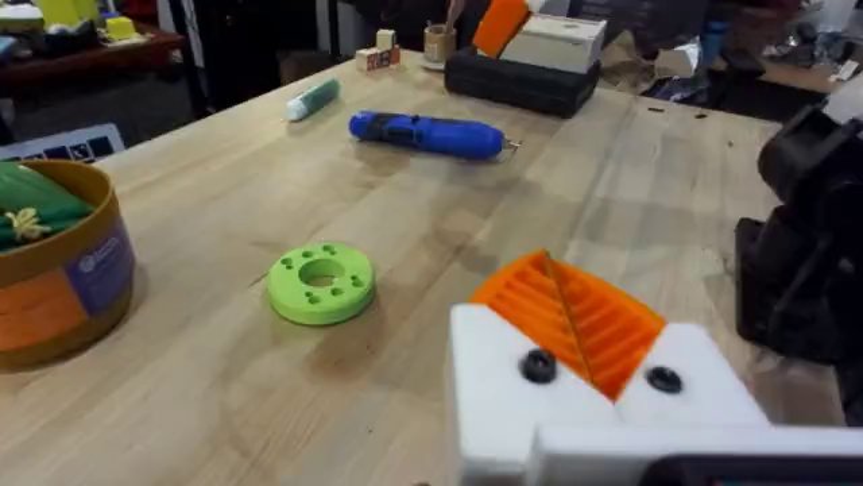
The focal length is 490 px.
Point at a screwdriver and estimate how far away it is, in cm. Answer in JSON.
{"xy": [465, 139], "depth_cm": 61.8}
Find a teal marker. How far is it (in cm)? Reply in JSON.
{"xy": [316, 99], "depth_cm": 74.5}
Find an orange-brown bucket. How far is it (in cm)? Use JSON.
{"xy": [68, 272], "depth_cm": 31.9}
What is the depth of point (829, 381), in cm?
37.2
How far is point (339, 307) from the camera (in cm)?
38.1
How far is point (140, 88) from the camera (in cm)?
322.1
